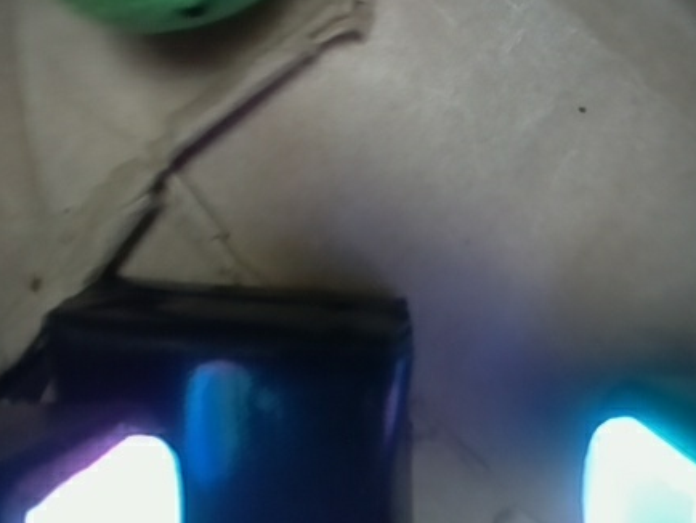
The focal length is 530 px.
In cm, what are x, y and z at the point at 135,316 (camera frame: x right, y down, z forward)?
(-2.8, 0.7, 7.0)

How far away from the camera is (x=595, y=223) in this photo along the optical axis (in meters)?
0.079

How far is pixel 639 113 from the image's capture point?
0.076 m

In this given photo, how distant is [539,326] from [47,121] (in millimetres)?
83

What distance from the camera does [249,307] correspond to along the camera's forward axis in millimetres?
73

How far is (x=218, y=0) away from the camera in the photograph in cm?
5.7

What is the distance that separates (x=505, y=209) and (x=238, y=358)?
1.75 inches

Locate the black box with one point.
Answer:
[254,417]

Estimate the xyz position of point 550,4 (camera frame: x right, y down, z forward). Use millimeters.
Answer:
(30, -38, 74)

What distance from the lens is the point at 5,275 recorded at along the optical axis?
0.083 m

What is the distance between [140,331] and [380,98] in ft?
0.154

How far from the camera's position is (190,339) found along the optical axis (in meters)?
0.067

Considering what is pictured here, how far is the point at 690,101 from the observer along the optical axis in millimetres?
75

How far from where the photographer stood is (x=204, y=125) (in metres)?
0.078

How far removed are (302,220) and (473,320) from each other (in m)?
0.031
